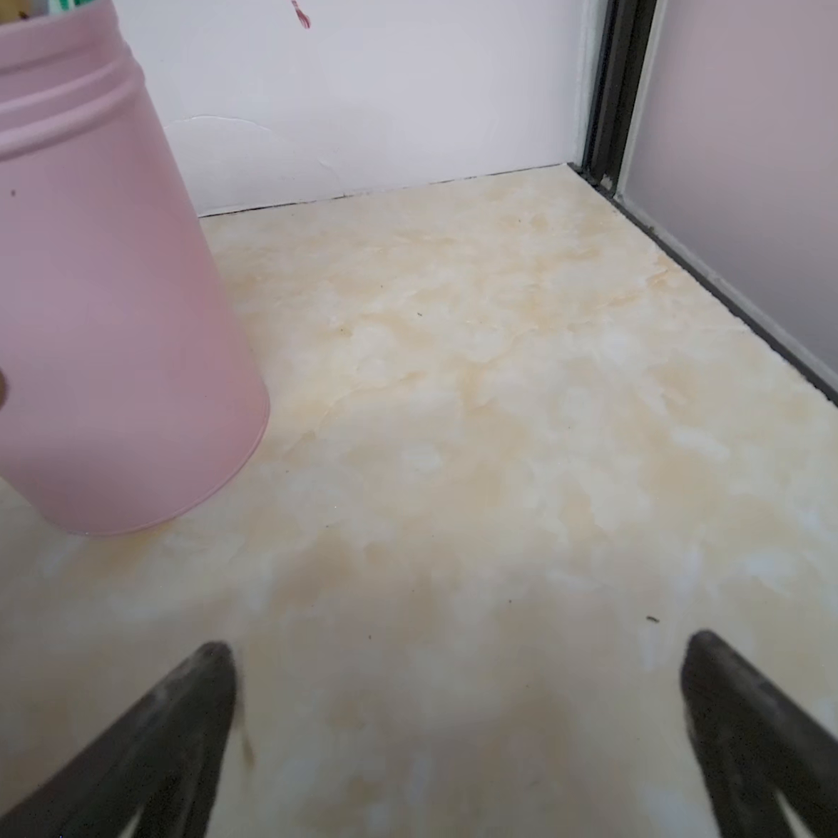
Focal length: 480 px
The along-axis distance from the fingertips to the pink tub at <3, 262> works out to 6.4 cm.
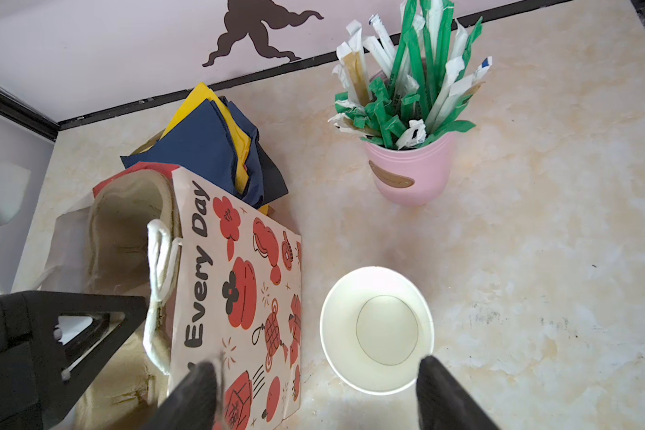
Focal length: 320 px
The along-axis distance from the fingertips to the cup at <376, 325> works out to 17.1 cm.
